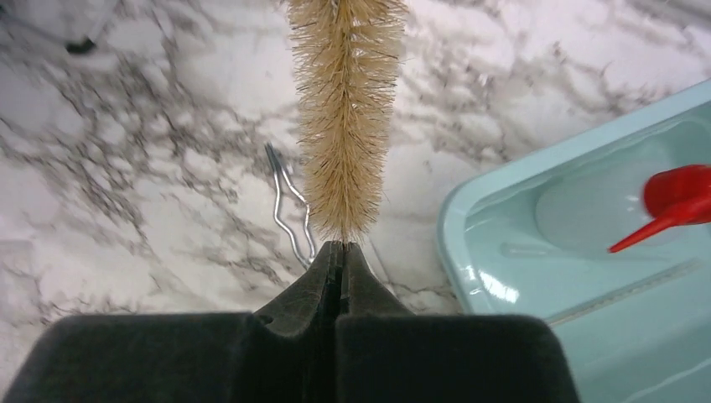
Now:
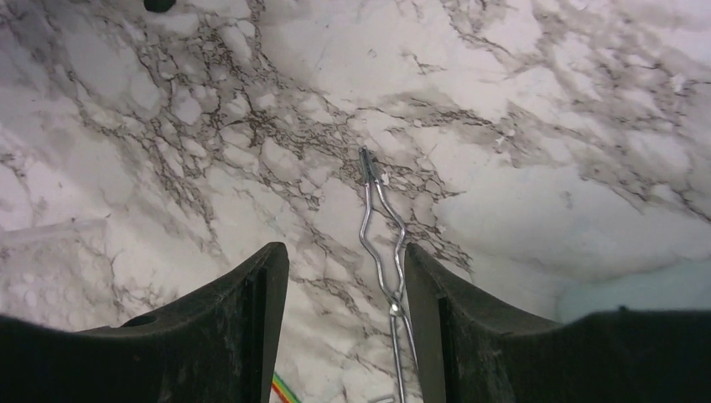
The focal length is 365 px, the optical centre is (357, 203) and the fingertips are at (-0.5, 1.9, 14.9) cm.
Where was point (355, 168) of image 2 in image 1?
[264, 164]
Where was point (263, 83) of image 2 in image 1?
[180, 105]
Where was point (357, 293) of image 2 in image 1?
[277, 265]
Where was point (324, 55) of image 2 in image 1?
[231, 80]
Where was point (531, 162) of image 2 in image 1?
[398, 143]
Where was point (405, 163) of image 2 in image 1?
[304, 154]
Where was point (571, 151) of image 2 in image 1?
[424, 132]
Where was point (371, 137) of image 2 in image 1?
[275, 137]
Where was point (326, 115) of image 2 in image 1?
[237, 125]
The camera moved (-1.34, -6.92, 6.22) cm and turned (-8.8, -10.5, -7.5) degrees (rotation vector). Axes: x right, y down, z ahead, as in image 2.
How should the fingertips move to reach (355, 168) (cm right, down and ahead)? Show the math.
In image 1: (264, 164)
Lens distortion: small
Corrected for the turn = (264, 164) rotated by (8.8, 10.5, 7.5) degrees = (341, 100)
Shift in y = 100 - 168 = -68 px
Pixels from centre = 100 - 203 = -103 px
Depth = (focal length * move down - pixels from centre * move ahead) / shift = (365 * (-6.92) - (-103) * 6.22) / (-68) = (-2525.8 - (-640.66)) / (-68) = -1885.14 / (-68) = 27.7 cm
Right of the camera = (x - centre x) * depth / focal length = (355 - 357) * 27.7 / 365 = -0.2 cm
Down from the camera = (y - centre y) * depth / focal length = (168 - 203) * 27.7 / 365 = -2.7 cm
Offset = (right, down, depth) - fingertips = (-0.2, -2.7, 27.7) - (-0.5, 1.9, 14.9) = (0.3, -4.6, 12.8) cm
Between the fingers? no
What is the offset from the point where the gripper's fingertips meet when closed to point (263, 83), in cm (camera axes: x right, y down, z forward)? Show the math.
In image 1: (180, 105)
Lens distortion: small
Corrected for the turn = (180, 105) rotated by (8.8, 10.5, 7.5) degrees = (266, 32)
Shift in y = 32 - 83 = -51 px
Pixels from centre = 32 - 203 = -171 px
Depth = (focal length * move down - pixels from centre * move ahead) / shift = (365 * (-6.92) - (-171) * 6.22) / (-51) = (-2525.8 - (-1063.62)) / (-51) = -1462.18 / (-51) = 28.7 cm
Right of the camera = (x - centre x) * depth / focal length = (263 - 357) * 28.7 / 365 = -7.4 cm
Down from the camera = (y - centre y) * depth / focal length = (83 - 203) * 28.7 / 365 = -9.4 cm
Offset = (right, down, depth) - fingertips = (-7.4, -9.4, 28.7) - (-0.5, 1.9, 14.9) = (-6.9, -11.3, 13.8) cm
Between the fingers? no
